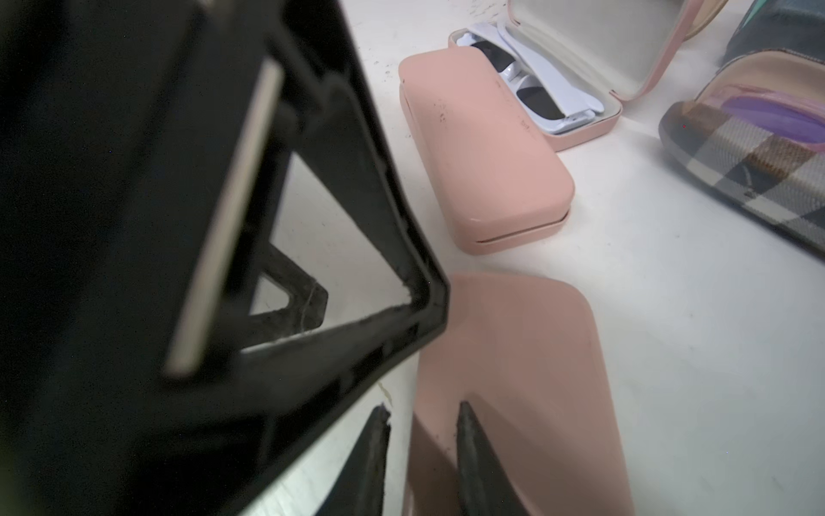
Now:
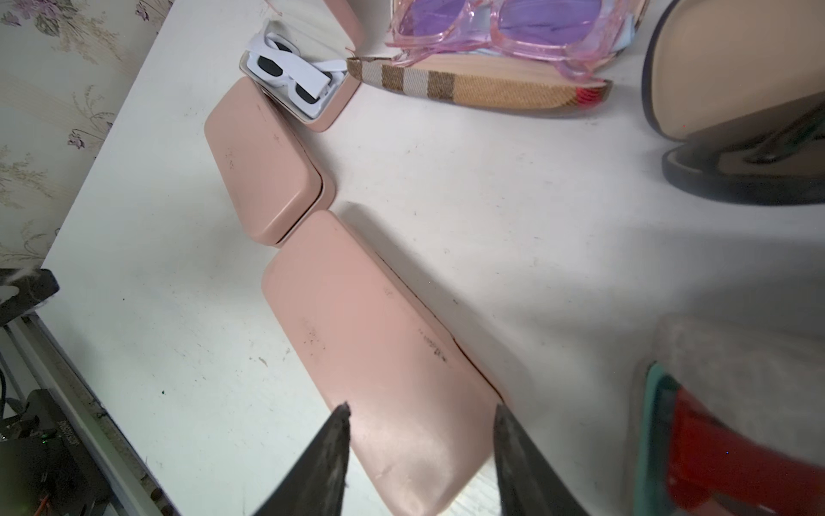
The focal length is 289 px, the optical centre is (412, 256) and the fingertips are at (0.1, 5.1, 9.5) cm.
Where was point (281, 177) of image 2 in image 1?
[533, 173]
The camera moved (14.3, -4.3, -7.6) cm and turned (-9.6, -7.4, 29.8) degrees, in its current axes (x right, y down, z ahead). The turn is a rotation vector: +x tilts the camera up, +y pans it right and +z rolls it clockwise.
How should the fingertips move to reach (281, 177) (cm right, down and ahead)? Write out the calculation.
In image 1: (533, 173)
Lens distortion: small
With the camera's turn undone = (533, 173) rotated by (9.6, 7.4, -29.8) degrees = (510, 44)
Parallax in x = 510 - 281 = 229 px
Pixels from centre = 510 - 412 = 98 px
Depth = (focal length × move right - pixels from centre × move ahead) / parallax = (289 × 14.3 - 98 × (-7.6)) / 229 = (4132.7 - (-744.8)) / 229 = 4877.5 / 229 = 21.3 cm
Right of the camera ≈ -9.7 cm
Down from the camera ≈ -5.4 cm
Offset = (right, down, depth) - fingertips = (-9.7, -5.4, 21.3) - (0.1, 5.1, 9.5) = (-9.8, -10.5, 11.8) cm
Is that point where the fingertips would close? no
